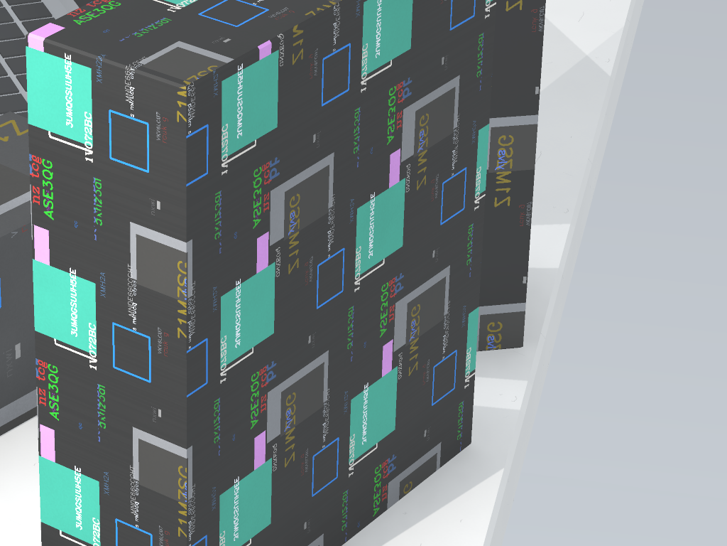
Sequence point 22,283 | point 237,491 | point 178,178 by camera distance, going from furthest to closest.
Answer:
1. point 22,283
2. point 237,491
3. point 178,178

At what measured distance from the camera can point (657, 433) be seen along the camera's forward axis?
2.75 m

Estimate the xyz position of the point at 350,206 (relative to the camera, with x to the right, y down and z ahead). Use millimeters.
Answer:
(-4, -22, 934)

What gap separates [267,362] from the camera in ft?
3.02

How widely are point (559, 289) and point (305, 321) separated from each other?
0.864ft

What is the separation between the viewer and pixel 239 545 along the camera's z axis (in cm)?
94.1

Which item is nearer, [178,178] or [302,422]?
[178,178]

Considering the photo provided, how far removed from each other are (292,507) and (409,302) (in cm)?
8.4

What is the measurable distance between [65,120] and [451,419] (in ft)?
0.77

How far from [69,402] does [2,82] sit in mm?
404

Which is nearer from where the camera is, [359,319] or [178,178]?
[178,178]

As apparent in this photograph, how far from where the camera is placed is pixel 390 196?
0.95m

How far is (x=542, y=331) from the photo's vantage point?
3.737 ft

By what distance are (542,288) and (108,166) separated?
0.34 metres

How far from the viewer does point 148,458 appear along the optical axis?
2.976ft

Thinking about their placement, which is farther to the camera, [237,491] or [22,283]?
[22,283]

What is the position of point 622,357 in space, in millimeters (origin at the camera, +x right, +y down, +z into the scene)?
(263, 85, 2875)

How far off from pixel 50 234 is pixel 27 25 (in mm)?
474

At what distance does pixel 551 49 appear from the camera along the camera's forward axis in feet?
4.51

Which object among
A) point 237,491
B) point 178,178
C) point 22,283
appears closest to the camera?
point 178,178

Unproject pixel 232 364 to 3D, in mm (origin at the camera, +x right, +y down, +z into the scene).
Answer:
(-42, 29, 902)

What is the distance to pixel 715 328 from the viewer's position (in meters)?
2.93

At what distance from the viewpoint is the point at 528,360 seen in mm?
1118
